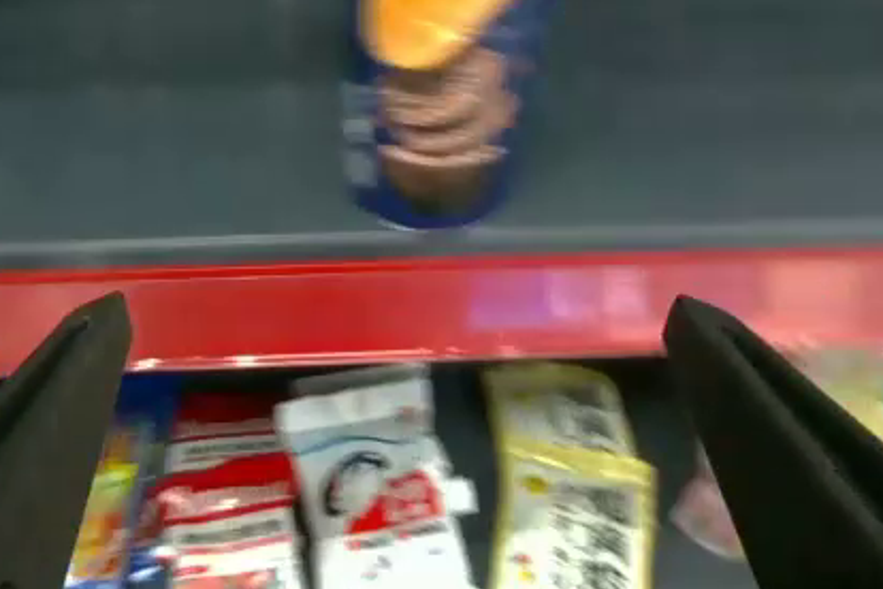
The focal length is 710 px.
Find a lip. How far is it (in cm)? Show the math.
Pixel: (363, 308)
Edges: (341, 262), (344, 361)
Apparent size = √((344 - 341)² + (361 - 262)²) = 99 px
Physical size ≈ 3.8 cm
Distance from the camera = focal length × physical size / apparent size = 710 × 3.8 / 99 = 27.3 cm
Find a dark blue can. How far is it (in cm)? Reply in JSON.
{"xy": [440, 86], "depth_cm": 22.9}
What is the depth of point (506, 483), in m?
0.644
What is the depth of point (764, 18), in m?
0.423
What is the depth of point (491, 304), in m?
0.269
